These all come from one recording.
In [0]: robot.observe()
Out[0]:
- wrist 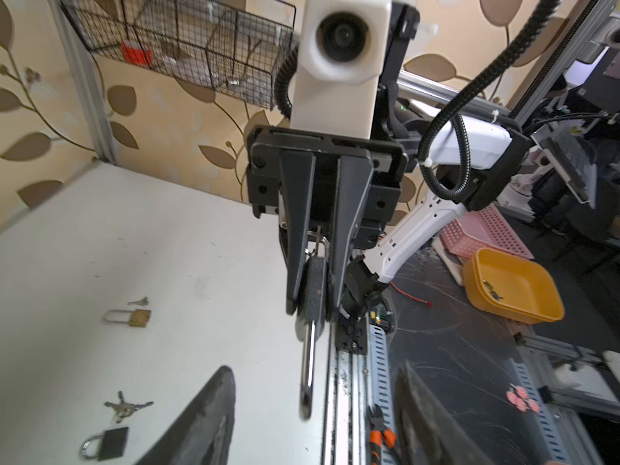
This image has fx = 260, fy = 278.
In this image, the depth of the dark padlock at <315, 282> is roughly 4.4 inches.
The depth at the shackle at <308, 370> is 3.9 inches.
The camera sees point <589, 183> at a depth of 22.2 inches.
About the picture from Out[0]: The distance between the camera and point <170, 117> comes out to 28.5 inches.
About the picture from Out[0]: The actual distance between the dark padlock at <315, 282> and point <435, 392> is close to 22.2 inches.
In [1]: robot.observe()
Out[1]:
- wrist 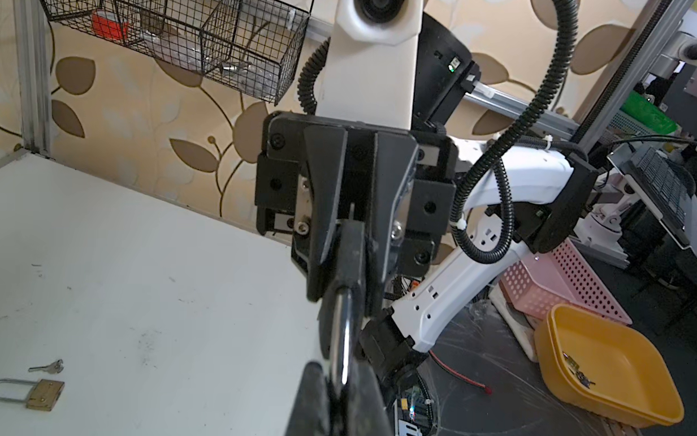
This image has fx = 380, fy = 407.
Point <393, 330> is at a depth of 21.2 inches.
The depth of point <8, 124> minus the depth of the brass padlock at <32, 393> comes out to 9.8 inches.
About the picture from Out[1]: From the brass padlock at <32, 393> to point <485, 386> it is 26.5 inches.
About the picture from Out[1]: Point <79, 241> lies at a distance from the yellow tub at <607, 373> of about 40.3 inches.
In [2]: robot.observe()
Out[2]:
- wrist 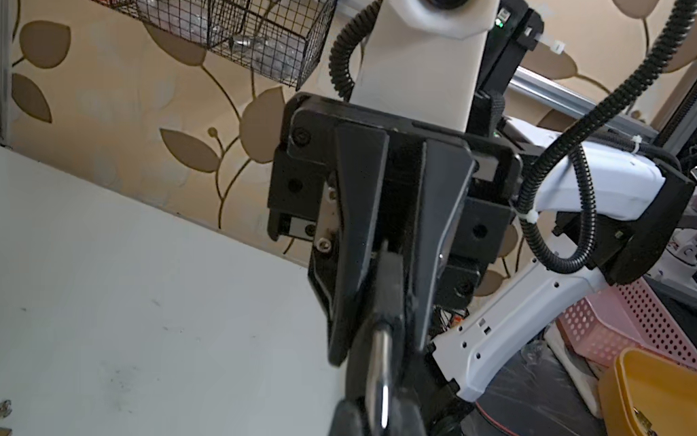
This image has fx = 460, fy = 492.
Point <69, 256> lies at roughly 25.7 inches from the camera.
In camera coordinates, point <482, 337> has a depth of 19.5 inches.
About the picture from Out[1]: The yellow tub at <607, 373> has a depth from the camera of 31.8 inches.
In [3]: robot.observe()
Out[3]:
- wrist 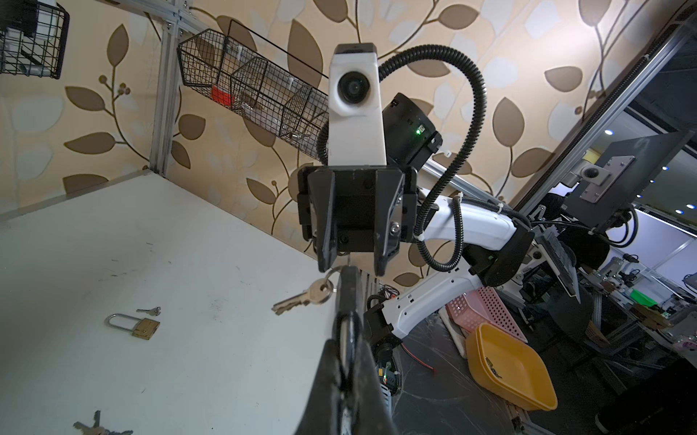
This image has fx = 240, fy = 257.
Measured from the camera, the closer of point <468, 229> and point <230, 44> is point <468, 229>.
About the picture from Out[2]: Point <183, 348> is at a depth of 24.0 inches.
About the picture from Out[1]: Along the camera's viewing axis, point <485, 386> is 28.1 inches out.
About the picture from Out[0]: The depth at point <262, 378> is 18.6 inches.
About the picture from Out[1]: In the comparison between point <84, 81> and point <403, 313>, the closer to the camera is point <403, 313>.
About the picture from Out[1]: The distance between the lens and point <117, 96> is 29.2 inches.
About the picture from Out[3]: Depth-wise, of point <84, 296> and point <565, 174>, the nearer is point <84, 296>.
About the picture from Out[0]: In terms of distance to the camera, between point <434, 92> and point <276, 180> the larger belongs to point <434, 92>.
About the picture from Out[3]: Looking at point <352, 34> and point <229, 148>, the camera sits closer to point <352, 34>.
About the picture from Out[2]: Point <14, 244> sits 25.2 inches from the camera.
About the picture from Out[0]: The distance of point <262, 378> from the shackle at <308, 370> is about 17.0 inches.
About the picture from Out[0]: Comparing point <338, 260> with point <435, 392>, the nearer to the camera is point <338, 260>.
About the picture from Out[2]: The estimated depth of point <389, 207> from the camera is 6.4 inches.
